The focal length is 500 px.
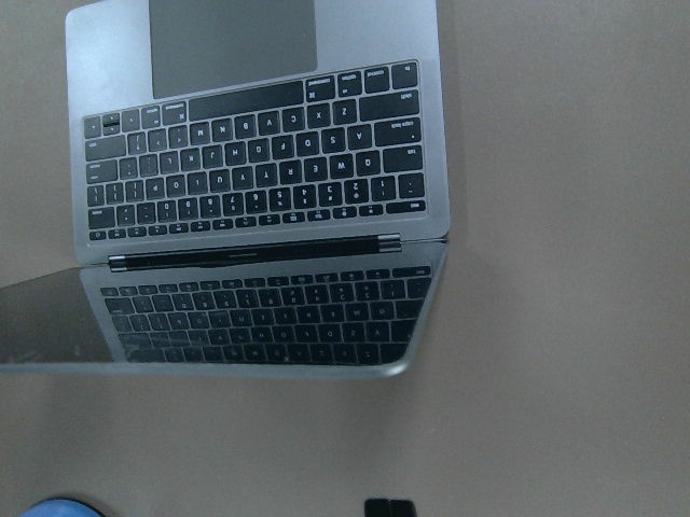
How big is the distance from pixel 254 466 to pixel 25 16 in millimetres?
434

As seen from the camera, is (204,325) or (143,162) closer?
(204,325)

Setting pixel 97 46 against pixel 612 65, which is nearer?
pixel 612 65

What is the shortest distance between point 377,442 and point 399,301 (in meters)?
0.19

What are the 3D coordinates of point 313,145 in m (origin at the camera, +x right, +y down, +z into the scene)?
(-0.024, -0.079, 0.355)

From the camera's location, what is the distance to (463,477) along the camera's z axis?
334mm

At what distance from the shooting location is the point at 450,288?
33.6 centimetres

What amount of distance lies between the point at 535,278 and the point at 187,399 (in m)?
0.28

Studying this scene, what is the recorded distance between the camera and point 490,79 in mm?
329

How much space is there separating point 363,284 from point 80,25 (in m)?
0.35

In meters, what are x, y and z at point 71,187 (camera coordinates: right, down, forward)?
(-0.229, -0.058, 0.415)

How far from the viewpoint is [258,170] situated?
0.37 m

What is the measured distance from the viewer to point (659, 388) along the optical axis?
0.30 meters

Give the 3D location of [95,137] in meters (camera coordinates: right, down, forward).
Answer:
(-0.206, -0.098, 0.409)

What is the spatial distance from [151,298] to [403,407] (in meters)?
0.18

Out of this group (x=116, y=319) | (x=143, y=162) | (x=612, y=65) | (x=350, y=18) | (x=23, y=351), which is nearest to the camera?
(x=23, y=351)

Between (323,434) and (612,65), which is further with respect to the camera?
(323,434)

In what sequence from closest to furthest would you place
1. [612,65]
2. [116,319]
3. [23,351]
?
[23,351]
[116,319]
[612,65]

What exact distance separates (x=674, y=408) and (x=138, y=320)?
0.31m

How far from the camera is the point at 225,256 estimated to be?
376 mm

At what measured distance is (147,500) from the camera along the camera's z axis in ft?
1.32

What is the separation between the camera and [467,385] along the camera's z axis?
1.094 feet

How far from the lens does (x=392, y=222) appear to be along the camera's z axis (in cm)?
34.0
